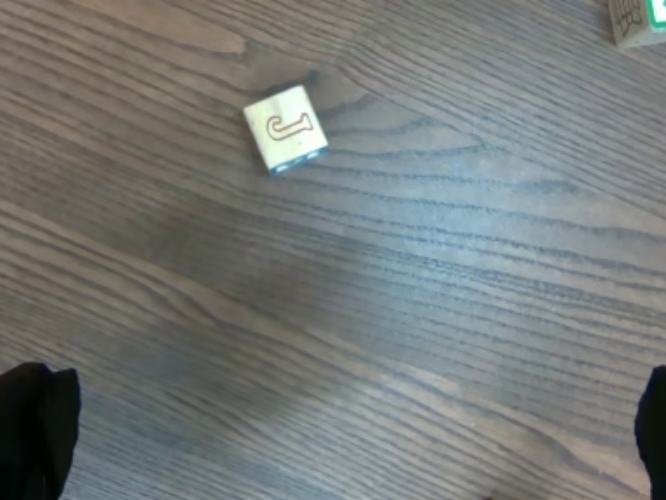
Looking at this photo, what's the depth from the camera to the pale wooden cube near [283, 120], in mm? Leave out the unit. 256
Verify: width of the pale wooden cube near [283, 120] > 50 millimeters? No
